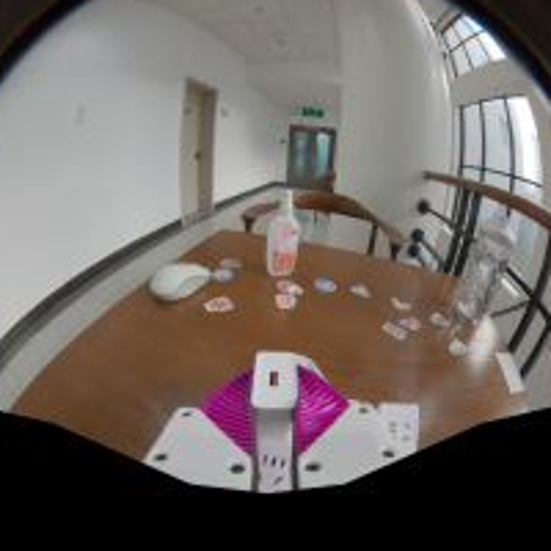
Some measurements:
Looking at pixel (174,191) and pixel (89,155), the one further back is pixel (174,191).
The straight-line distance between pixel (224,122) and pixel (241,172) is 1.2 meters.
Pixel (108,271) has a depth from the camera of 1.8 meters.
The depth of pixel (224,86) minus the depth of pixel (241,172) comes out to -1.5 meters.
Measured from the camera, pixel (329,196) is 1.0 meters away.
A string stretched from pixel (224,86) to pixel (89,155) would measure 2.9 meters.
